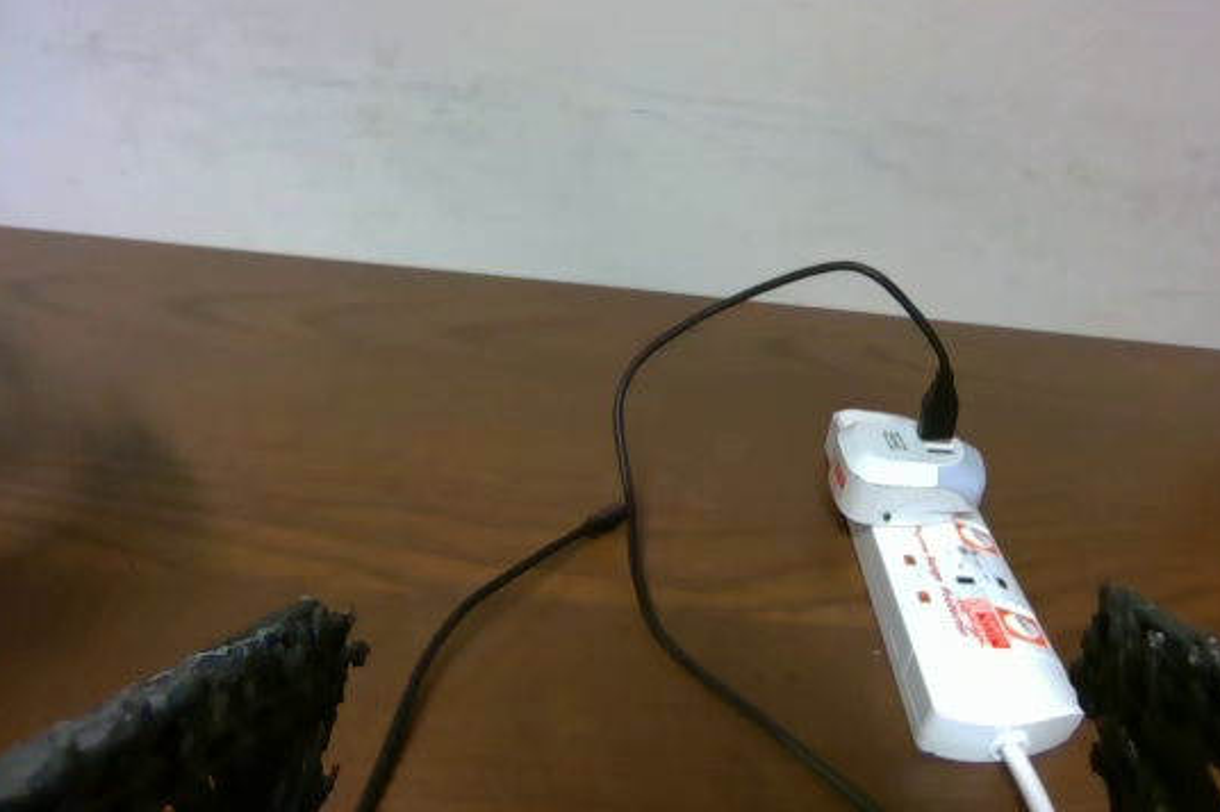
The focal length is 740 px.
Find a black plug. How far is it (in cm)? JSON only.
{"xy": [938, 403], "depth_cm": 35.5}
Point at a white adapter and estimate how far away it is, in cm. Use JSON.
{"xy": [988, 697], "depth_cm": 27.1}
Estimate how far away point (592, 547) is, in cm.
35.2
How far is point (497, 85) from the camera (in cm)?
53.7
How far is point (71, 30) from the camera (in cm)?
51.1
